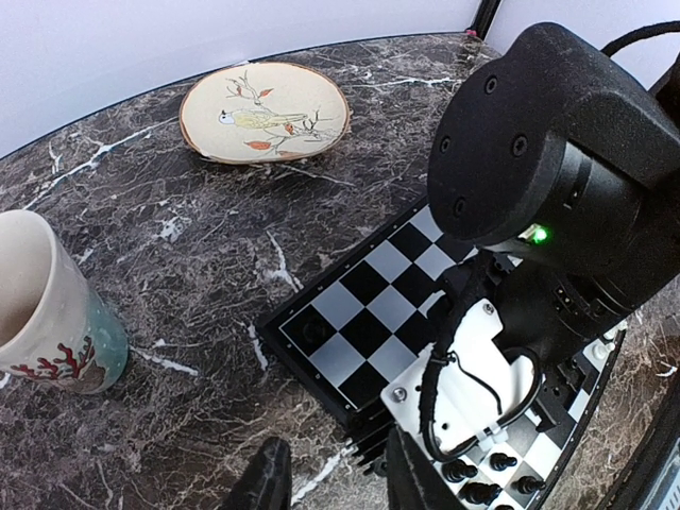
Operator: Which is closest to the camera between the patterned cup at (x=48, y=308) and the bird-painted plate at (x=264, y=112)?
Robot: The patterned cup.
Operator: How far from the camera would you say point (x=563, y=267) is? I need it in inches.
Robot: 3.9 inches.
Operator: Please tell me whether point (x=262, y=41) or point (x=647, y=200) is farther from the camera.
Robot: Point (x=262, y=41).
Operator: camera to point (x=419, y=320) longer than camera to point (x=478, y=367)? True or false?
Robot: True.
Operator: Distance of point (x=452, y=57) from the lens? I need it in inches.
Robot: 22.6 inches.
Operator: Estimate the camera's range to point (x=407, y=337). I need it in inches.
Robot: 11.2 inches.
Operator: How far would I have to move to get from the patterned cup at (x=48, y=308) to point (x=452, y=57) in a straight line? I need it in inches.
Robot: 27.0 inches.
